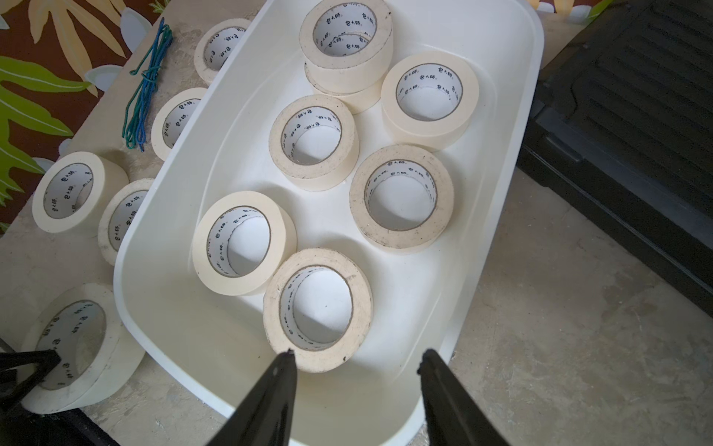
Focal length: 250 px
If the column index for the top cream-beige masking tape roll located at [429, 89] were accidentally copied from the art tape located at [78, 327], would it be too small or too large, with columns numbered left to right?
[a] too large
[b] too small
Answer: [b] too small
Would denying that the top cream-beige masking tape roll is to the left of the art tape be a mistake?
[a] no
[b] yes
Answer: [a] no
